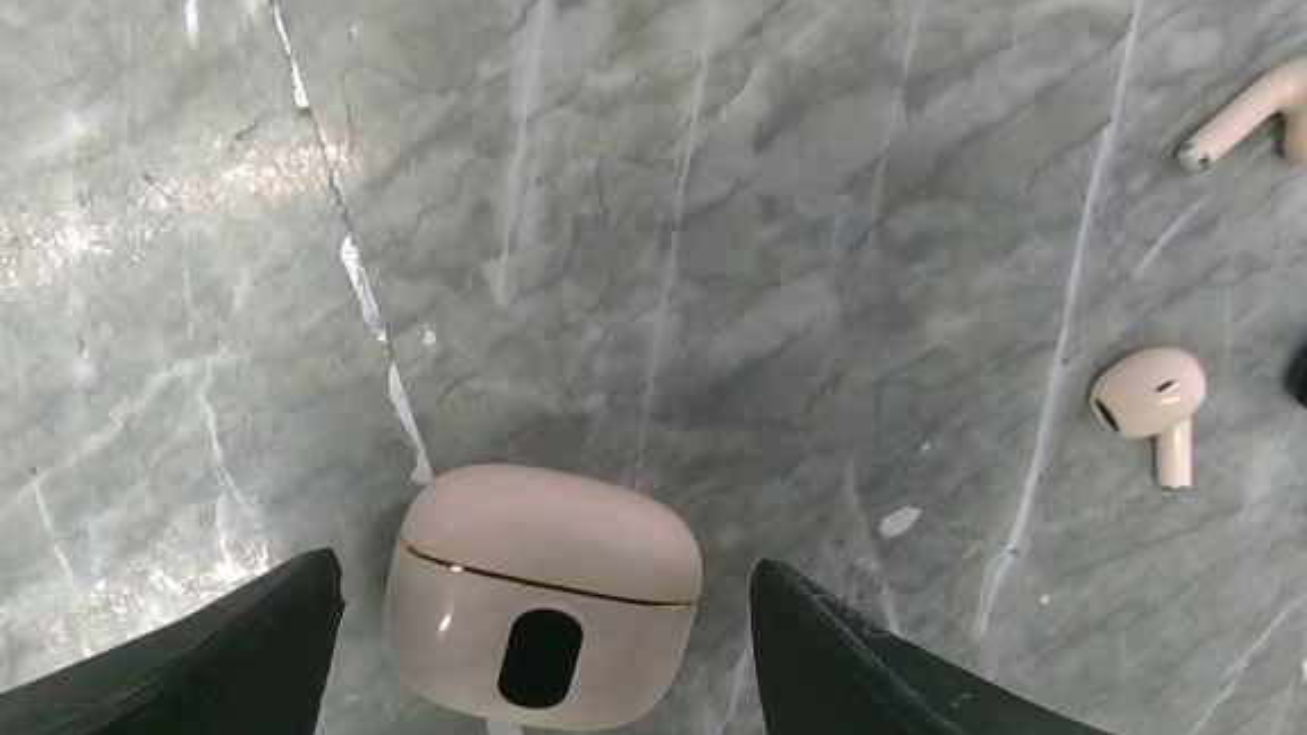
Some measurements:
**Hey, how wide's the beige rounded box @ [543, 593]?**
The real-world width of the beige rounded box @ [543, 593] is close to 52 millimeters.

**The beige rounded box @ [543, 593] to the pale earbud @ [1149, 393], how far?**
The direct distance between the beige rounded box @ [543, 593] and the pale earbud @ [1149, 393] works out to 117 millimeters.

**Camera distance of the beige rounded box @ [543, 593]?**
In camera coordinates, the beige rounded box @ [543, 593] has a depth of 145 millimeters.

